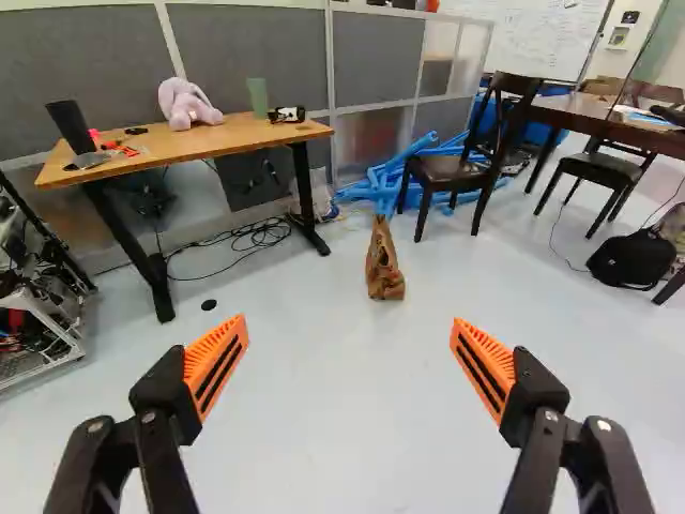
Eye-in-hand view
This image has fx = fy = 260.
distance from camera to the plush toy @ [183, 106]: 1.14 meters
lens-to-spot at pixel [356, 71] distance: 1.74 meters
depth reading for the spot at pixel [480, 201]: 1.64 meters
camera range to the spot at pixel [77, 302]: 1.15 meters
the spot at pixel [594, 297] depth from viewpoint: 1.35 meters
estimated 3D distance, the plush toy @ [183, 106] to the spot at pixel [480, 201]: 1.68 meters
estimated depth of the spot at pixel [279, 349]: 1.11 meters
